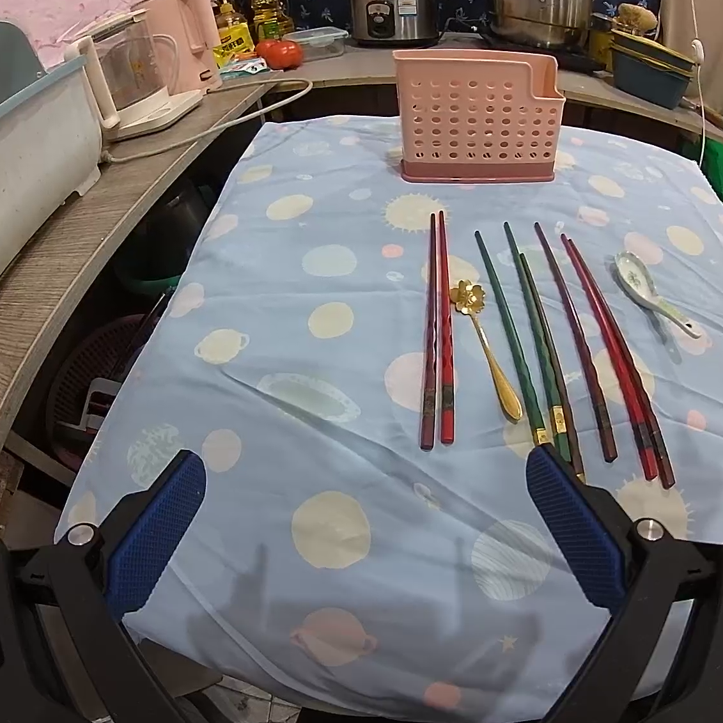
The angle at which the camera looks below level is 55 deg.
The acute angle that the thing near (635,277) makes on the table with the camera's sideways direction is 80 deg.
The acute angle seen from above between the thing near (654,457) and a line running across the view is 80 deg.
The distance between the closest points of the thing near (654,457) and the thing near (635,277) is 44 millimeters.
